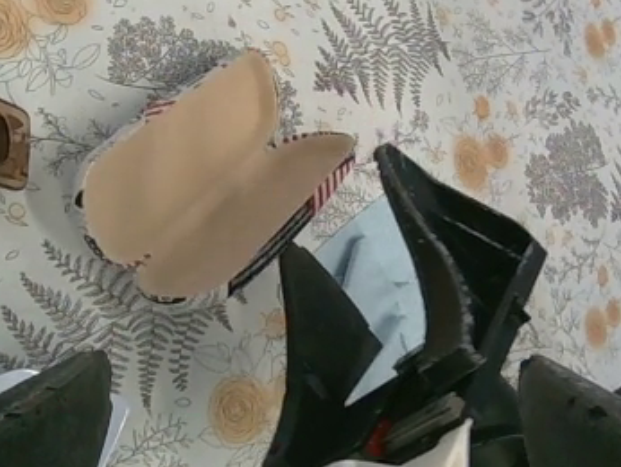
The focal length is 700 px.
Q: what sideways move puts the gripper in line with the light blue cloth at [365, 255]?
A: 0.032 m right
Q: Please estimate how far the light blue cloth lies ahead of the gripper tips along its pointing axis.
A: Around 0.233 m
